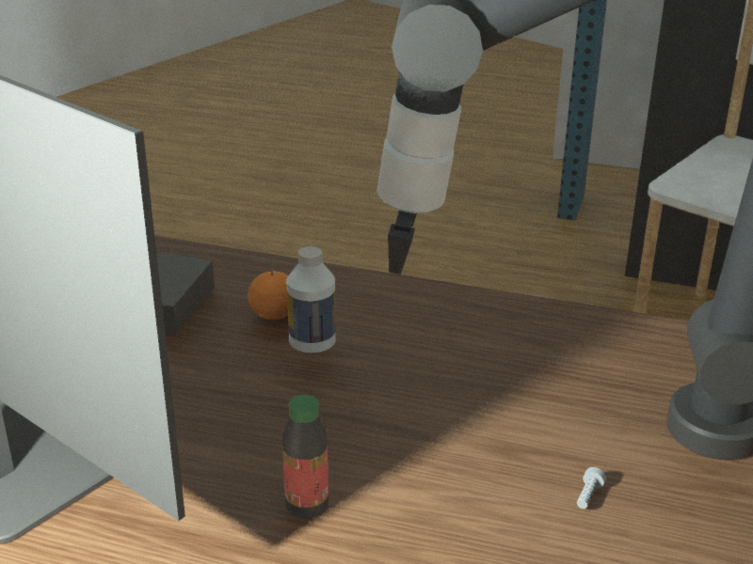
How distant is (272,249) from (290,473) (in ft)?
6.750

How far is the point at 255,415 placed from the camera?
1291mm

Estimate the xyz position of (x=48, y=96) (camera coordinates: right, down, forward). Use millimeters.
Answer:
(-258, -146, 858)

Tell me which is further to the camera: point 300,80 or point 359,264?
point 300,80

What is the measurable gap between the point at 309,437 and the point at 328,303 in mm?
313

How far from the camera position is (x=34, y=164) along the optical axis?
0.906 metres

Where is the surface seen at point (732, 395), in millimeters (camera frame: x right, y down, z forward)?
(388, 124, 1190)

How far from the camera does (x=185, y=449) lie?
48.67 inches

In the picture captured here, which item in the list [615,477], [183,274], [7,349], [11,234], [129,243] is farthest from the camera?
[183,274]

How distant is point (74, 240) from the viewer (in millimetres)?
911

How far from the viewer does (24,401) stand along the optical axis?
43.48 inches

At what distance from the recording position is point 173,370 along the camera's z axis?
4.490ft

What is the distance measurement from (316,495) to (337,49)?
12.270 ft

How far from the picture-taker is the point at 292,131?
12.775 feet

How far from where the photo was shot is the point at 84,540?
1111 millimetres

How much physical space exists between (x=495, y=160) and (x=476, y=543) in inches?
105.66

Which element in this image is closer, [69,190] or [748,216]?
[69,190]
